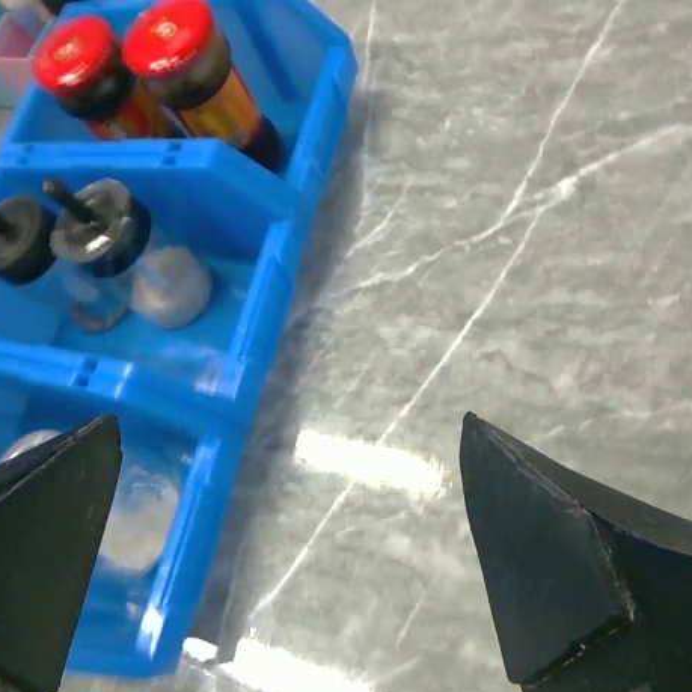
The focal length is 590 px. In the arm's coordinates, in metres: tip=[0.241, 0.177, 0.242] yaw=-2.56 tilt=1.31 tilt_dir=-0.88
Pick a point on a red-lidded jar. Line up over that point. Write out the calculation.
Red-lidded jar: pixel (79, 68)
Spot straight below the gripper: (451, 538)
Offset right in the picture ≈ -0.199 m
Offset up in the picture ≈ 0.301 m
Picture right, in the arm's axes = (cos(yaw), sin(yaw)) = (cos(-2.56), sin(-2.56)) = (-0.836, -0.549)
Picture up, in the arm's axes = (-sin(yaw), cos(yaw)) = (0.549, -0.836)
Move = offset right · picture right + offset up · picture up = -0.199 · (-0.836, -0.549) + 0.301 · (0.549, -0.836) = (0.332, -0.142) m
New position = tip + move = (0.241, 0.177) + (0.332, -0.142) = (0.573, 0.035) m
Length of the move = √(0.332² + (-0.142)²) = 0.361 m
Lined up already (within 0.02 m)? 0.361 ≥ 0.02, so no
